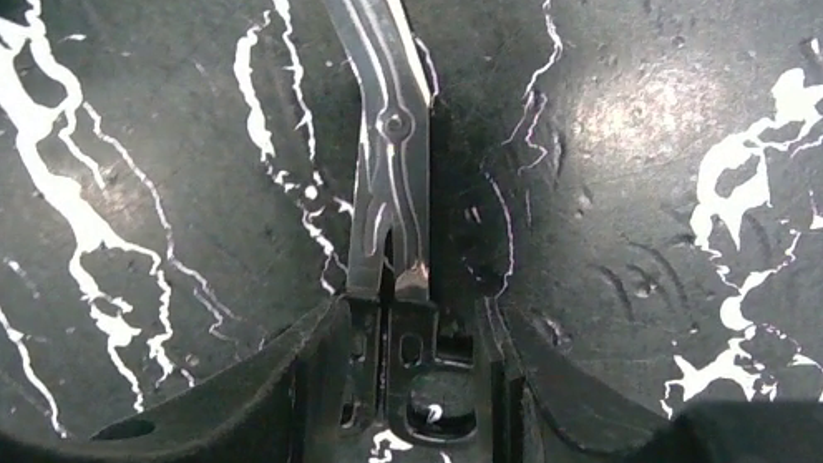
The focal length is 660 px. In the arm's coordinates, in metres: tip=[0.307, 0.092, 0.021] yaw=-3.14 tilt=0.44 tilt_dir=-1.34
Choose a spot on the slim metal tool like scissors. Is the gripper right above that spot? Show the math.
Slim metal tool like scissors: at (395, 324)
Spot straight below the gripper: (413, 297)
Offset right in the image ≈ -0.004 m
Offset up in the image ≈ -0.008 m
Image right, in the arm's axes = (cos(yaw), sin(yaw)) = (cos(-3.14), sin(-3.14)) = (-1.000, -0.002)
Image up, in the arm's axes = (-sin(yaw), cos(yaw)) = (0.002, -1.000)
Move = offset right × image right + offset up × image up = -0.004 × (-1.000, -0.002) + (-0.008) × (0.002, -1.000) = (0.004, 0.008) m
Target = tip + move = (0.307, 0.092) + (0.004, 0.008) = (0.311, 0.100) m
Distance to move = √(0.004² + 0.008²) = 0.009 m
Lined up (within 0.02 m)? 0.009 < 0.02, so yes
